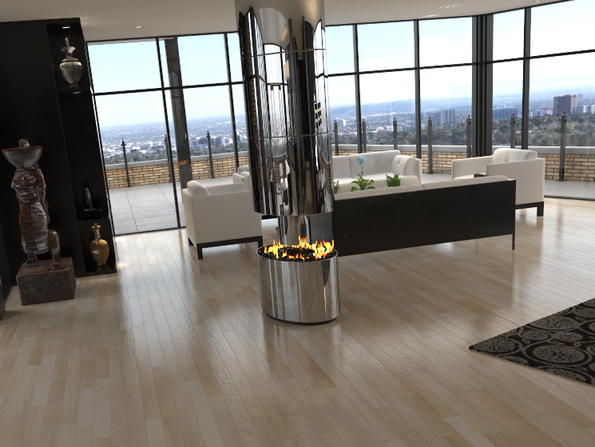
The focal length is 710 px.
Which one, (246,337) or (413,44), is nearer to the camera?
(246,337)

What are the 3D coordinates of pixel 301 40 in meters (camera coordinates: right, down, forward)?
(0.02, -1.29, 5.23)

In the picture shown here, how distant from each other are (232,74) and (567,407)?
25.9 ft

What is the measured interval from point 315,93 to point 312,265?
128 cm

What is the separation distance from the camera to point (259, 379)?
4.57 metres

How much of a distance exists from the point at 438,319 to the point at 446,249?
8.36 ft

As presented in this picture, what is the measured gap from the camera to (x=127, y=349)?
17.5 ft

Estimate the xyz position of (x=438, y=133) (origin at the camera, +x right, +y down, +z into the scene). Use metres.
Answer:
(2.24, -1.42, 11.66)

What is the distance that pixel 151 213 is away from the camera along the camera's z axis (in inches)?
419

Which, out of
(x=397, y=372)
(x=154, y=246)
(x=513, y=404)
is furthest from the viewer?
(x=154, y=246)

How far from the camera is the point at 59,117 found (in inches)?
301

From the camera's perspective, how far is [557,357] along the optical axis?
15.0ft

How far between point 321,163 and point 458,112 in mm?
6841

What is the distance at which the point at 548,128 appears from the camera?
428 inches

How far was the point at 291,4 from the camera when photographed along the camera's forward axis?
204 inches

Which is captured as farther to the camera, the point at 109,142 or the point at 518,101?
the point at 518,101

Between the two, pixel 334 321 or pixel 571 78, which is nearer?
pixel 334 321

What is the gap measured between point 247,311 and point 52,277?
2.15 m

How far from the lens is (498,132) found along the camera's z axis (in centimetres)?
1158

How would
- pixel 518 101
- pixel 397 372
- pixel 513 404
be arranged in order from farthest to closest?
pixel 518 101
pixel 397 372
pixel 513 404

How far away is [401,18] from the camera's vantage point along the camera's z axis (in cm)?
1097

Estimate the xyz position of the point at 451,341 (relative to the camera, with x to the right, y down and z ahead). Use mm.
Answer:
(1108, 843, 5054)

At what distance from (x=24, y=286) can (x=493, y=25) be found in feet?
26.7
